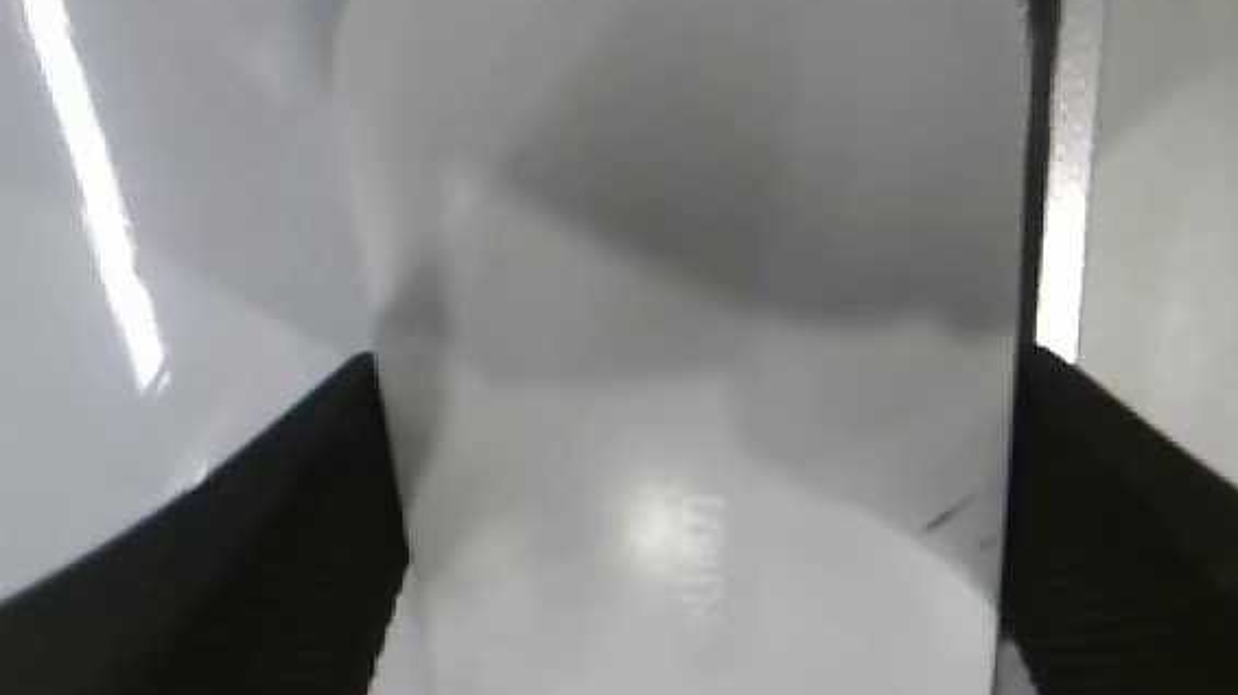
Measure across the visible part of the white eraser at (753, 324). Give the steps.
Actual span ~ 6.0 cm
Opposite edges: (386, 324), (1011, 324)
Span in pixels = 1011 - 386 = 625 px
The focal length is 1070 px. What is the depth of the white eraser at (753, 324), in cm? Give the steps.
Distance = focal length * actual span / span in pixels = 1070 * 6.0 / 625 = 10.3 cm
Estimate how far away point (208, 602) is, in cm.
7.4
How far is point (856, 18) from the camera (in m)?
0.10
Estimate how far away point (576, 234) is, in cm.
10.1
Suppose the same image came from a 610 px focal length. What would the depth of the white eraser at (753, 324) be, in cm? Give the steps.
Distance = focal length * actual span / span in pixels = 610 * 6.0 / 625 = 5.9 cm
